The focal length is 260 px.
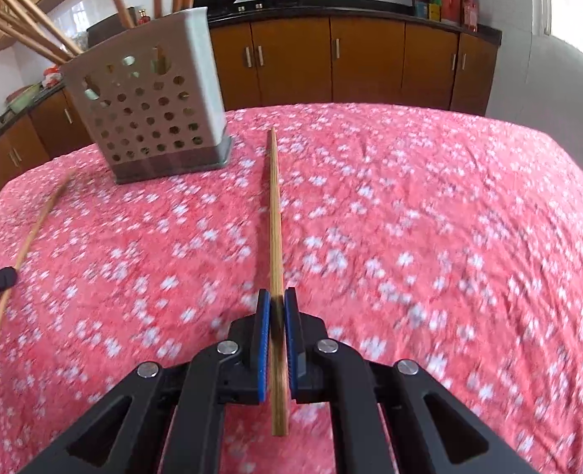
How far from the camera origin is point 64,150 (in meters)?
1.127

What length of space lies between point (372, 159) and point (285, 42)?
1.129m

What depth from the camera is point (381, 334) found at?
11.9 centimetres

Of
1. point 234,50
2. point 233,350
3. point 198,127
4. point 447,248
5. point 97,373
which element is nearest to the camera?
point 233,350

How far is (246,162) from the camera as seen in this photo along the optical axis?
0.223m

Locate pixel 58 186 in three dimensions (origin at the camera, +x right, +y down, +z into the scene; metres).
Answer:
(-0.315, -0.067, 0.240)

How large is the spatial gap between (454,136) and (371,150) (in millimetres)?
131

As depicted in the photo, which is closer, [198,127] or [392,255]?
[392,255]

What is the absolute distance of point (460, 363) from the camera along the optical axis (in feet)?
0.335

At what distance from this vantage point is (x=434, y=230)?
161 millimetres

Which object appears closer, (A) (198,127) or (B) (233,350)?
(B) (233,350)

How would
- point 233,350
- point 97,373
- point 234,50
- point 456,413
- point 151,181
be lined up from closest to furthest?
point 456,413 → point 233,350 → point 97,373 → point 151,181 → point 234,50

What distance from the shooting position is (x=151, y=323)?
0.416 ft

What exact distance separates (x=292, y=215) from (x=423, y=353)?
12.0 cm

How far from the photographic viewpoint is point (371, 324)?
123 millimetres

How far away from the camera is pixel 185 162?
212 millimetres

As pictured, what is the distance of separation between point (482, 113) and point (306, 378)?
2.005m

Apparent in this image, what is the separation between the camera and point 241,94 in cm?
114.9

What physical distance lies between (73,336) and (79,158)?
303 millimetres

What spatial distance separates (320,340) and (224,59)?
1.305 metres

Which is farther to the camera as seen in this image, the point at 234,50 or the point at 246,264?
the point at 234,50

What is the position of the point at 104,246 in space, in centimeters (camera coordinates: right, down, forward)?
(-14.8, 0.8, 16.7)

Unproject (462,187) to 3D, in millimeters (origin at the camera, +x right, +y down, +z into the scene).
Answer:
(152, -42, 191)
